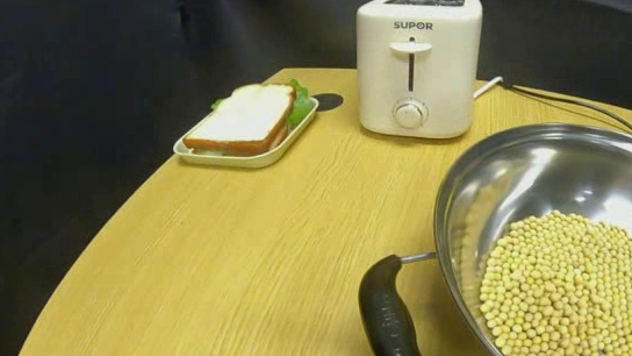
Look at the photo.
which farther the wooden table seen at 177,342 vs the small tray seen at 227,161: small tray
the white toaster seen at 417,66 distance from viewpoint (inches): 12.6
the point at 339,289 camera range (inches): 9.4
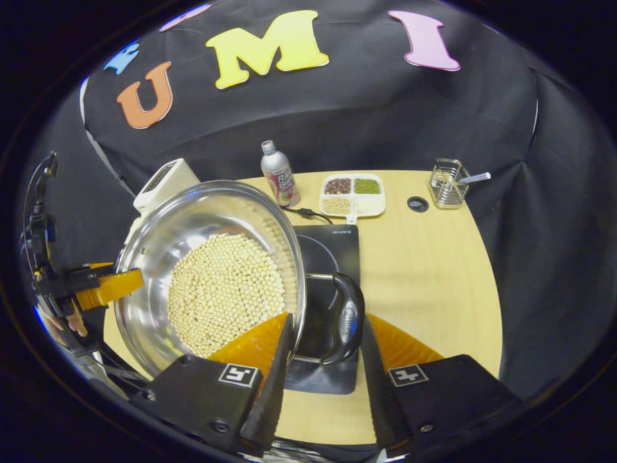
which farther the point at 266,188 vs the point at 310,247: point at 266,188
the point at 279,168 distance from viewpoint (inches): 15.3
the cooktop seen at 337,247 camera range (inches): 13.4
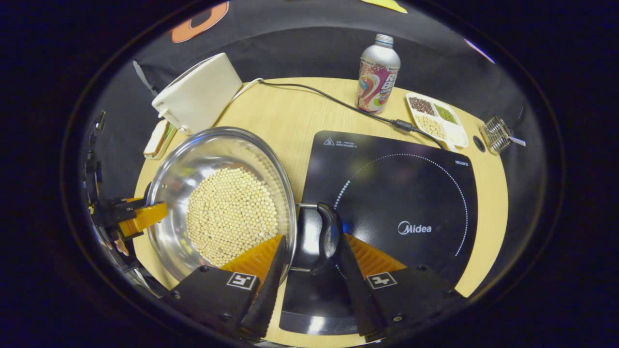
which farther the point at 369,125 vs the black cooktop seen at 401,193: point at 369,125
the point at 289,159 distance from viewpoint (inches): 8.8
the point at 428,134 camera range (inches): 7.3
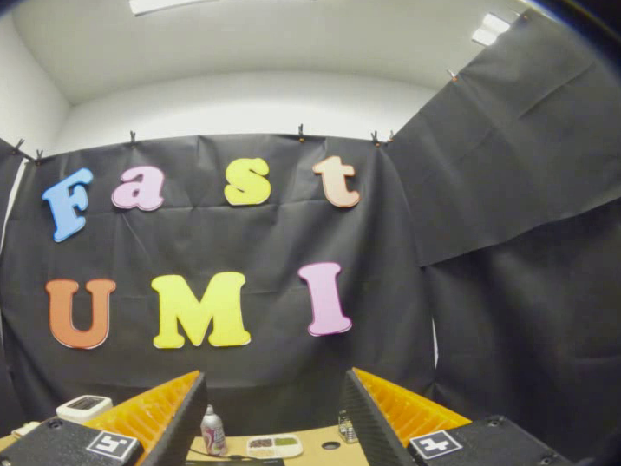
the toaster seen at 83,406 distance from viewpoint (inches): 18.6
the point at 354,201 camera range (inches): 43.6
